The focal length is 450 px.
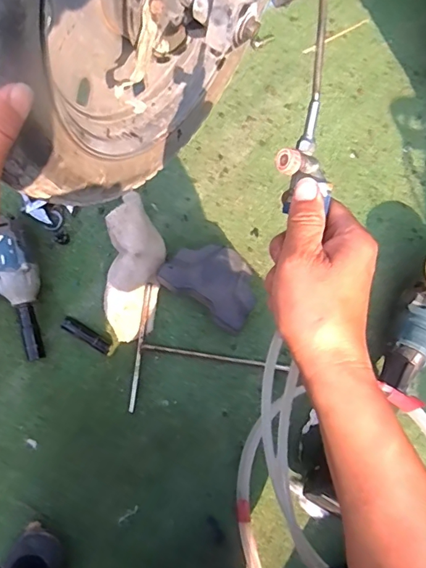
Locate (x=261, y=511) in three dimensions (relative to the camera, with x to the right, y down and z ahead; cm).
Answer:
(6.7, 31.5, 61.7)

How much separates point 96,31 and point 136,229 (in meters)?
0.258

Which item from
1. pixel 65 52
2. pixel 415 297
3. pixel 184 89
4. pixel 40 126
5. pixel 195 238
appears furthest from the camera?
pixel 195 238

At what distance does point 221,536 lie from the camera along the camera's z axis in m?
0.605

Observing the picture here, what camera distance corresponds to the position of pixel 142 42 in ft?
1.225

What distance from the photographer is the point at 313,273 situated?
0.296 metres

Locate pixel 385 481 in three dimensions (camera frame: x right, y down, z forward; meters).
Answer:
(0.103, 0.118, 0.266)

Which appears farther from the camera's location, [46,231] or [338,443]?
[46,231]

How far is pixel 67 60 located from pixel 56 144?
95mm

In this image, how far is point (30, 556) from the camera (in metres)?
0.581

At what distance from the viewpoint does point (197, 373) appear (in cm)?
64.1

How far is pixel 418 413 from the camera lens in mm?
543

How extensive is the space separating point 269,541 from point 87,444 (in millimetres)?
282

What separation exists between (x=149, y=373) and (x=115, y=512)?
0.195 m

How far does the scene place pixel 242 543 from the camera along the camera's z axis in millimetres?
600

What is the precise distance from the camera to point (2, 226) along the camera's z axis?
0.617m

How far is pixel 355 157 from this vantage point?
0.707 metres

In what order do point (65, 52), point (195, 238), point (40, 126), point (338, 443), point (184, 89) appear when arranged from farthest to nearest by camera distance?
point (195, 238) > point (184, 89) > point (65, 52) > point (40, 126) > point (338, 443)

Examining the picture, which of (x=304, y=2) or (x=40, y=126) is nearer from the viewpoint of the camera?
(x=40, y=126)

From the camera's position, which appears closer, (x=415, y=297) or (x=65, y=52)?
(x=65, y=52)

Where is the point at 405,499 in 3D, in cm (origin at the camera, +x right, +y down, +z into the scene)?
(11.4, 12.7, 26.4)

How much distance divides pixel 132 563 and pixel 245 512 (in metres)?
0.171

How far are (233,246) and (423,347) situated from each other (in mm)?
298
